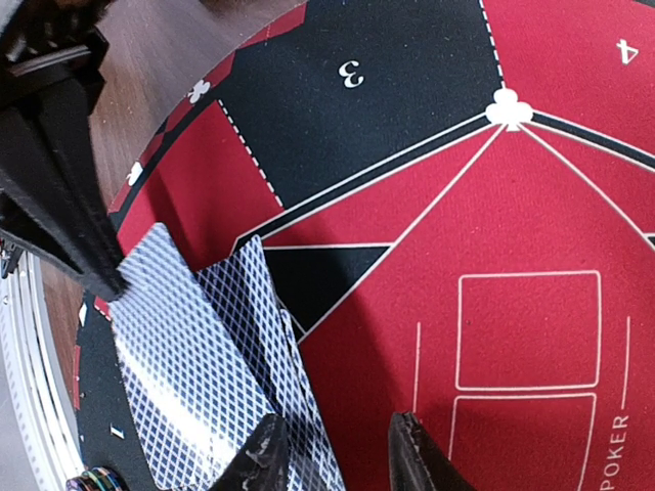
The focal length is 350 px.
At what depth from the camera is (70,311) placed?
189 mm

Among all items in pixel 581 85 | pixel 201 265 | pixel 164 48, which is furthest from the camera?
pixel 164 48

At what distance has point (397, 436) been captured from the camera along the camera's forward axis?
85 millimetres

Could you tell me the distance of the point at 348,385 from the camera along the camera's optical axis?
0.11 meters

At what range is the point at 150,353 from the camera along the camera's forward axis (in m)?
0.11

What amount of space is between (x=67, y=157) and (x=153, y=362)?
0.08 metres

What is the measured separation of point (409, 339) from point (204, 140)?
0.13 metres

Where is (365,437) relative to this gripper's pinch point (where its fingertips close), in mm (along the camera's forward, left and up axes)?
(10, -9, -9)

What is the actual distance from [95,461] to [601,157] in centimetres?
29.7

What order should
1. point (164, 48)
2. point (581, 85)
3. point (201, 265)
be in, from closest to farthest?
1. point (581, 85)
2. point (201, 265)
3. point (164, 48)

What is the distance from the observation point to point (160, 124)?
0.590ft

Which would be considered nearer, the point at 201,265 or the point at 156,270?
the point at 156,270

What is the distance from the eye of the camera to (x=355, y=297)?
113 mm

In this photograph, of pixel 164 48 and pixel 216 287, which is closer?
pixel 216 287

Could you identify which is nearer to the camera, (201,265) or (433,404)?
(433,404)

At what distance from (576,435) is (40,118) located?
0.652ft

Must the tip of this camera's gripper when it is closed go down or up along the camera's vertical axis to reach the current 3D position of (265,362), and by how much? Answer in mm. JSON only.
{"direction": "up", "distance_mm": 17}

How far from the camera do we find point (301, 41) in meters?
0.15

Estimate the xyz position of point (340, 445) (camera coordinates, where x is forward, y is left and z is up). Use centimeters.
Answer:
(10.4, -0.3, -6.9)

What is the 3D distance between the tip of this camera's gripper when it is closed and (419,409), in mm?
26

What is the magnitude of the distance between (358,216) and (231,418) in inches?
3.12

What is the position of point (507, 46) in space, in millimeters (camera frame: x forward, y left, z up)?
(107, -67, 75)

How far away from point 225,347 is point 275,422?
3.0 cm

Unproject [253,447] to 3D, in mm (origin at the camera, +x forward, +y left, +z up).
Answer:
(72, 19, -49)

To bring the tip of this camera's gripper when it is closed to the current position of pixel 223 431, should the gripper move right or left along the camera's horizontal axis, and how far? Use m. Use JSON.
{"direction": "left", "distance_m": 0.037}

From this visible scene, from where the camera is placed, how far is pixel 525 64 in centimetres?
10.3

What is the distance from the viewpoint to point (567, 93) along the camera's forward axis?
96mm
